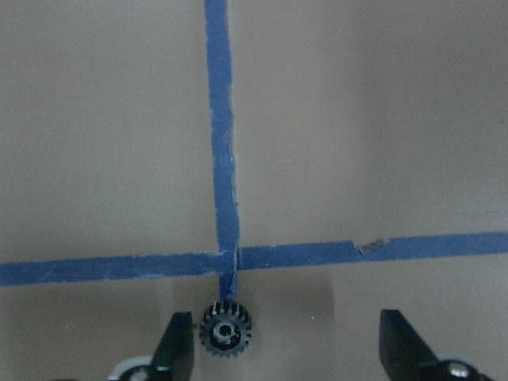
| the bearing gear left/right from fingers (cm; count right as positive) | -2.5 |
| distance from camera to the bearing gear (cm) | 15.7 |
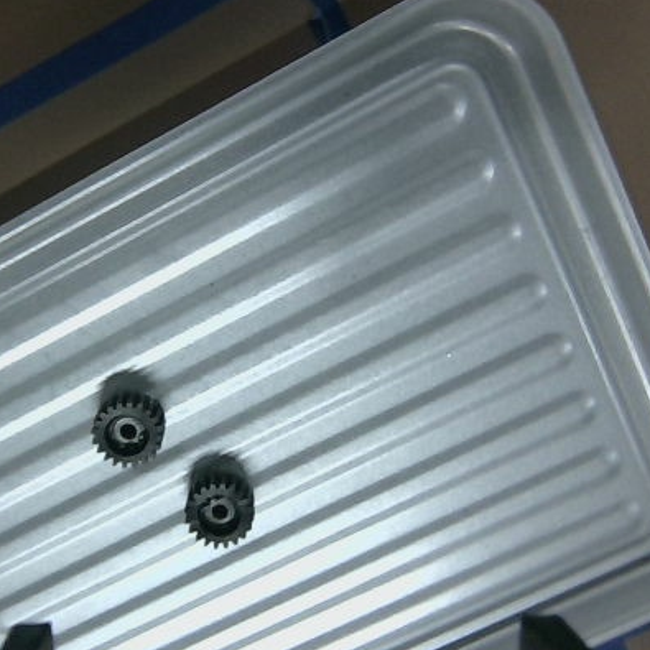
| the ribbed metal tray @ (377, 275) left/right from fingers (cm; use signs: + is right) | 3.3 |
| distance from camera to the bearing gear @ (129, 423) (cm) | 23.2 |
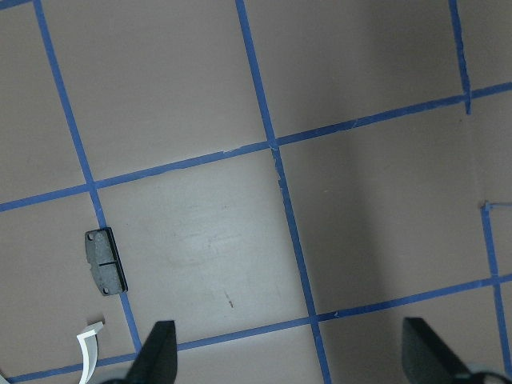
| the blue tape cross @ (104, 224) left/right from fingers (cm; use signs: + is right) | -21.5 |
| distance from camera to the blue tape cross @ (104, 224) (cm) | 48.3 |
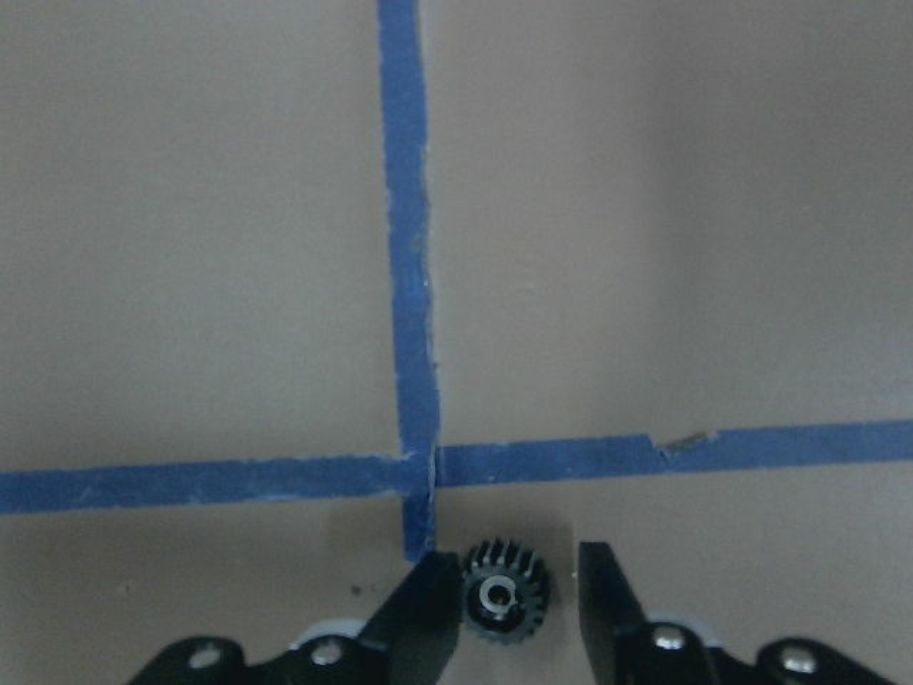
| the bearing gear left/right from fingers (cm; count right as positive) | -0.2 |
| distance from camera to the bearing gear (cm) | 15.0 |
